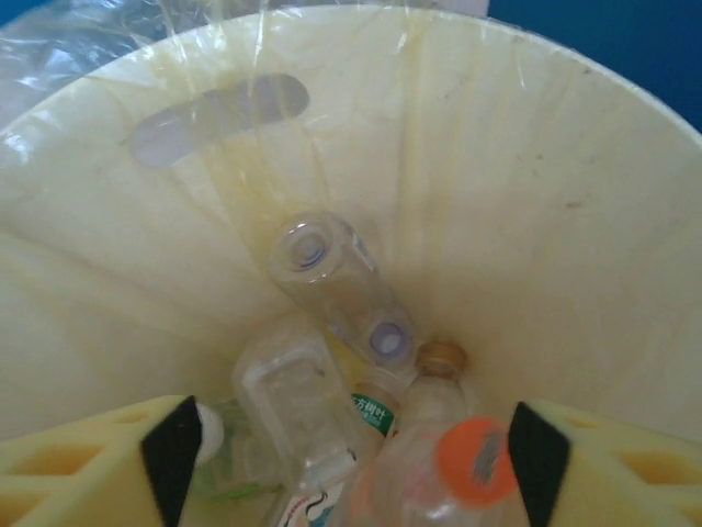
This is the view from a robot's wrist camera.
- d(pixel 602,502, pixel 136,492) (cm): 7
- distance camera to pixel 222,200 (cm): 24
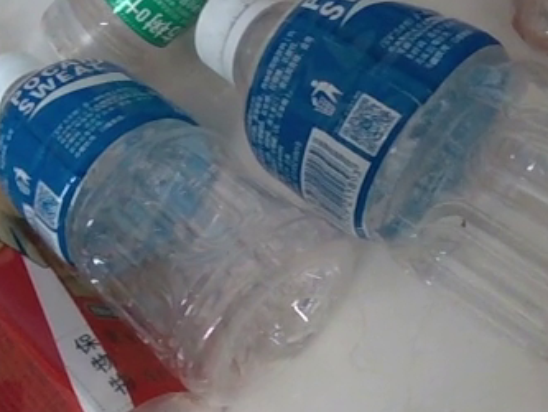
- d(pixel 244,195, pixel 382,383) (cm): 7
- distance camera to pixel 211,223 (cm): 18
